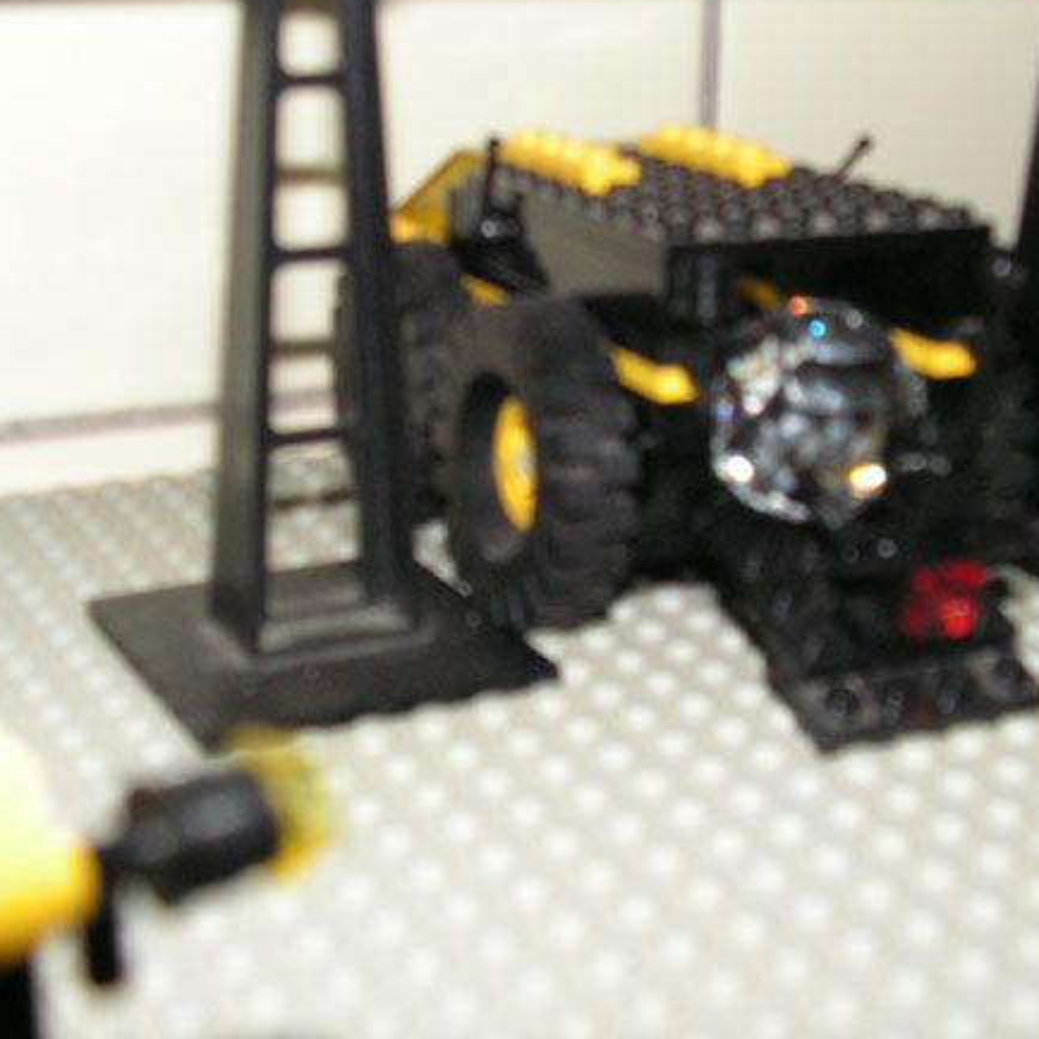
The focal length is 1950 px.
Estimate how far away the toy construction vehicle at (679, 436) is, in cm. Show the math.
Edges: (405, 436), (1025, 436)
True span: about 9.2 cm
Span in pixels = 1025 - 405 = 620 px
Depth = focal length * true span / span in pixels = 1950 * 9.2 / 620 = 28.9 cm
